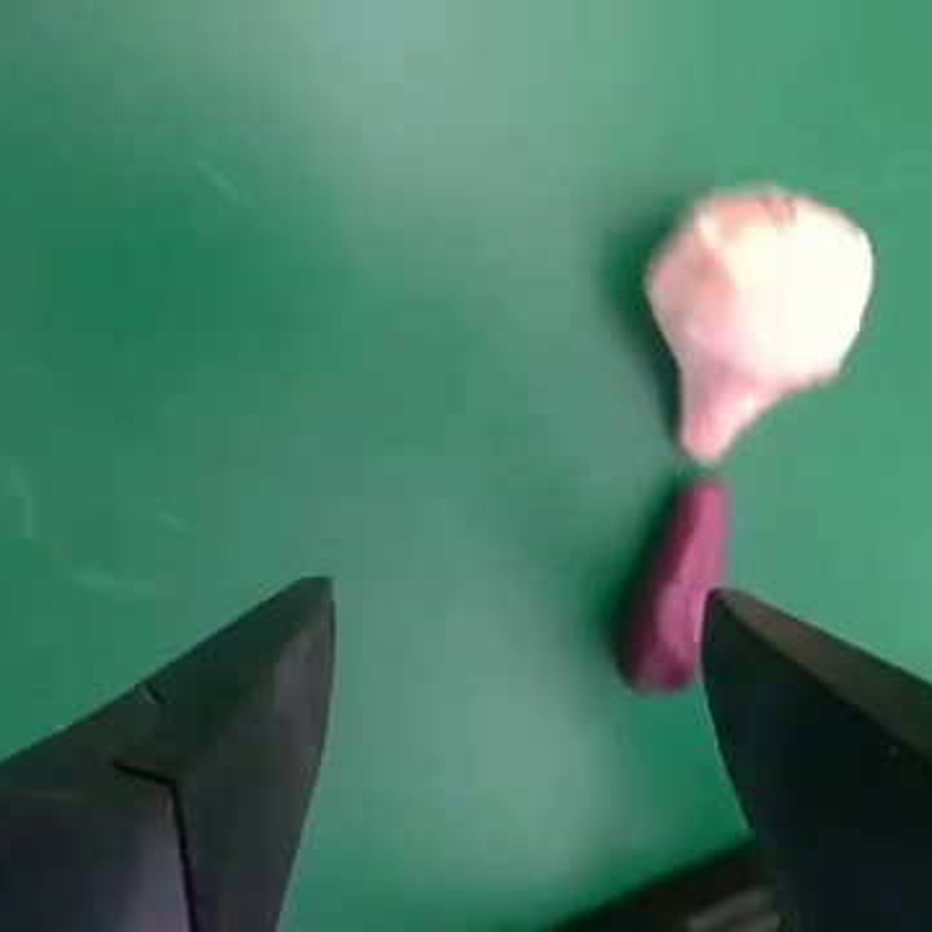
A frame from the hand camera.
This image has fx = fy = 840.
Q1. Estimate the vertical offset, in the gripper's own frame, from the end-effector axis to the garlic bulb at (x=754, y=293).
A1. Up 0.030 metres.

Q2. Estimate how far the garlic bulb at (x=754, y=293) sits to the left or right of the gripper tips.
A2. Right 0.049 metres.

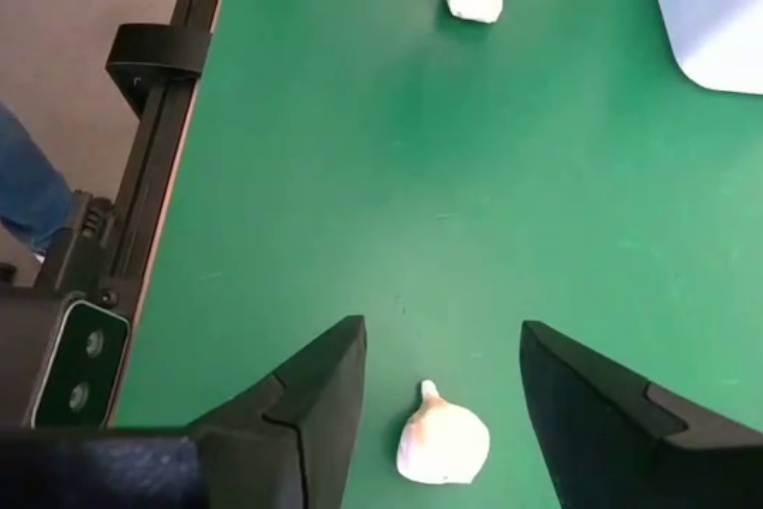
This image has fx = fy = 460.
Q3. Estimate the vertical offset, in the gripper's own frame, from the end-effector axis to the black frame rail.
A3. Up 0.036 metres.

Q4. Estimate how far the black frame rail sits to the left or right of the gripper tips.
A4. Left 0.133 metres.

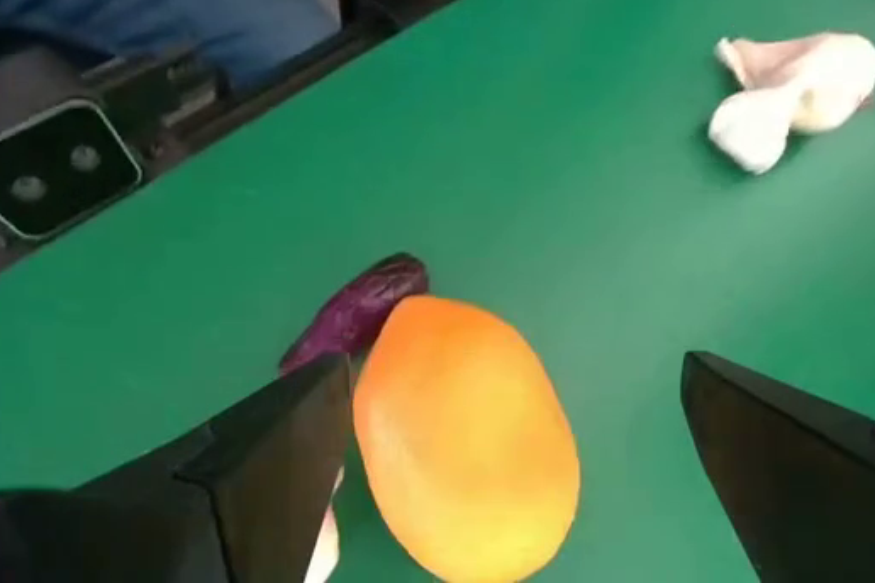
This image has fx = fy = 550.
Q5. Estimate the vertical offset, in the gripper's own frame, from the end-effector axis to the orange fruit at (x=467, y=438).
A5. Down 0.026 metres.

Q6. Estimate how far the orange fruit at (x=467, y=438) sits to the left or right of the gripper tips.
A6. Left 0.010 metres.

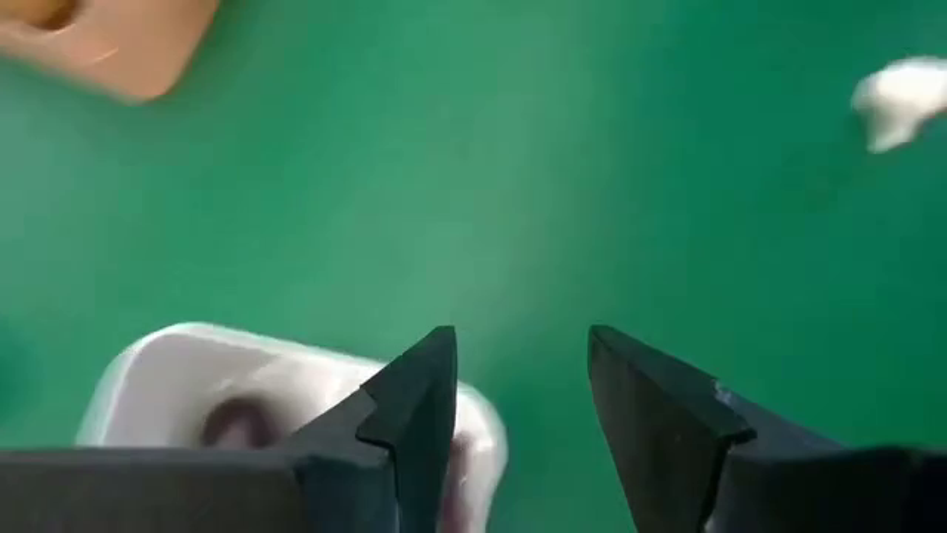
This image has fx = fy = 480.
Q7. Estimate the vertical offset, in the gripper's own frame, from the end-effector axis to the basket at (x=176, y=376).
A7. Down 0.047 metres.

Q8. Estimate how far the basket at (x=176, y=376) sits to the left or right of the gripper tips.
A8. Left 0.128 metres.

